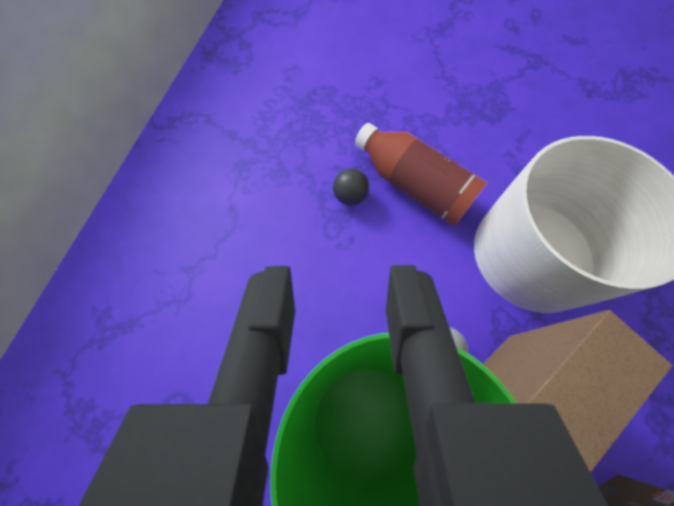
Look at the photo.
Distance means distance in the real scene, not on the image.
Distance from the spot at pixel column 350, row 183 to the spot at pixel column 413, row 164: 7.1 cm
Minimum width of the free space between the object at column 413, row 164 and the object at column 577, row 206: 1.9 cm
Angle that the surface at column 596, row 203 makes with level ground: 88°
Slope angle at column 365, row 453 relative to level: 0°
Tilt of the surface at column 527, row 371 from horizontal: 90°
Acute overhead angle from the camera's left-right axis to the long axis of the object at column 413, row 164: 39°
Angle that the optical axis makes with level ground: 69°
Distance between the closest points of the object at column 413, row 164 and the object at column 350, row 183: 1.5 cm
